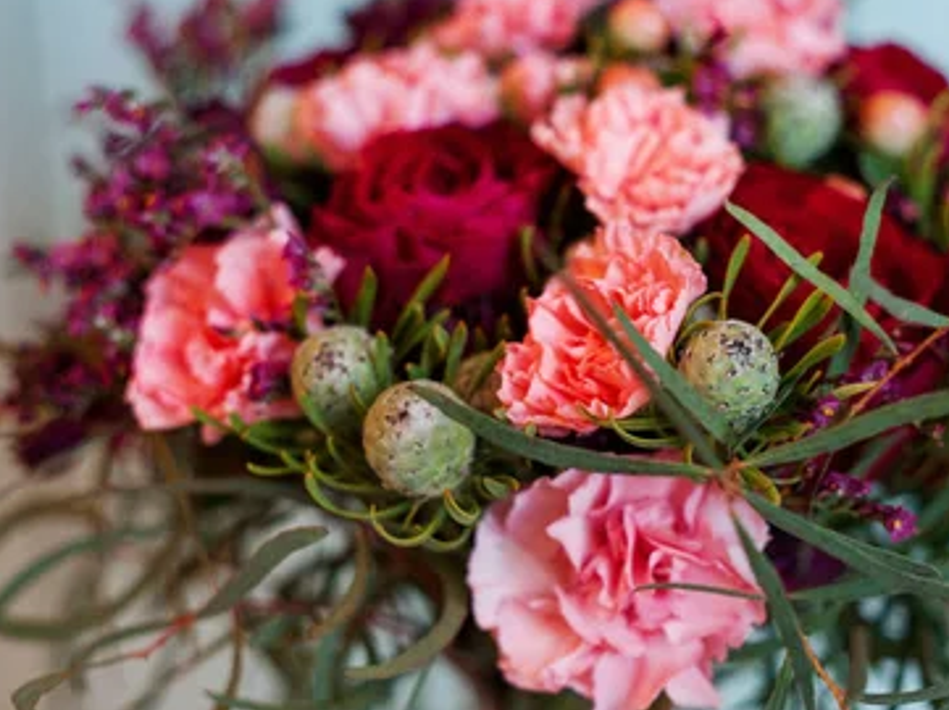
the green leaf @ (900, 419) depth (from camera): 33 centimetres
depth at the red rose @ (824, 235): 39 centimetres
the pink carnation @ (598, 577) depth (from camera): 39 centimetres
the red rose @ (824, 235) / the spot at pixel (918, 361) distance: 4 centimetres
sensor-to-spot at pixel (398, 182) distance: 41 centimetres
depth reading for the speckled green bud @ (416, 443): 36 centimetres
distance from camera to the spot at pixel (193, 382): 41 centimetres
the spot at pixel (918, 361) z-depth: 39 centimetres
